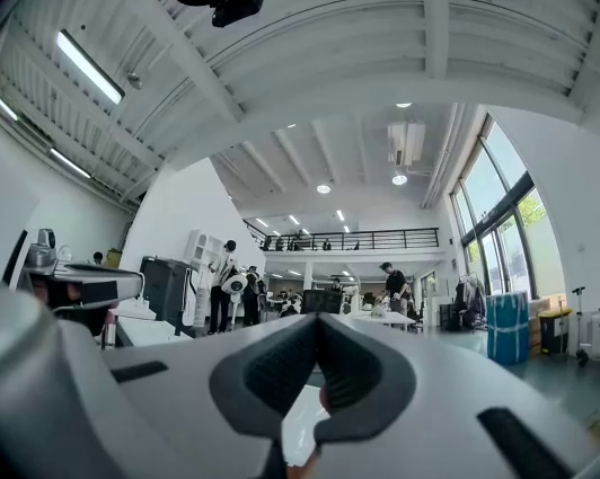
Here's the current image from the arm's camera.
What's the distance between the spot at (289, 207) and the spot at (296, 310)? (Unit: feet) 19.6
Between the spot at (360, 157) and the spot at (449, 173), how far is it? (Unit: feet) 10.5
From this vantage point, how far off is the spot at (449, 173)? (Unit: feet) 13.0
